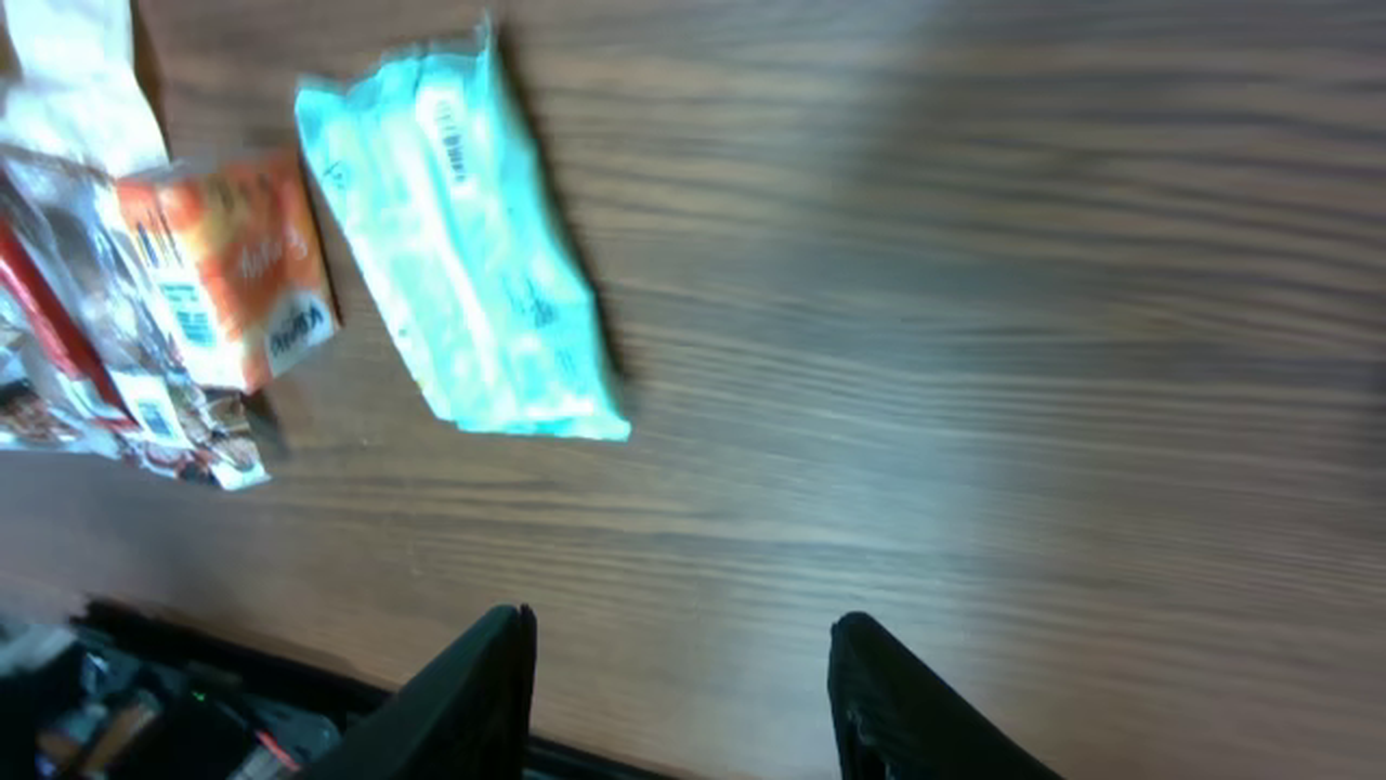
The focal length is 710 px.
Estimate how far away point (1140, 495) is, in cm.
21.2
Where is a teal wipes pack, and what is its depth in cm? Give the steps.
Location: (421, 154)
Edge pixels: (386, 60), (529, 434)
Apparent span = √((529 - 386)² + (434 - 60)²) = 400 px
Physical span ≈ 12.6 cm
Distance = focal length · physical span / apparent span = 710 · 12.6 / 400 = 22.4 cm
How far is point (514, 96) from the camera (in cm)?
20.8
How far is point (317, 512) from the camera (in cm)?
36.2
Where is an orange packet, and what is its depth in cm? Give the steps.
Location: (219, 215)
Edge pixels: (202, 165), (264, 384)
Apparent span = √((264 - 202)² + (384 - 165)²) = 228 px
Physical span ≈ 7.5 cm
Distance = focal length · physical span / apparent span = 710 · 7.5 / 228 = 23.4 cm
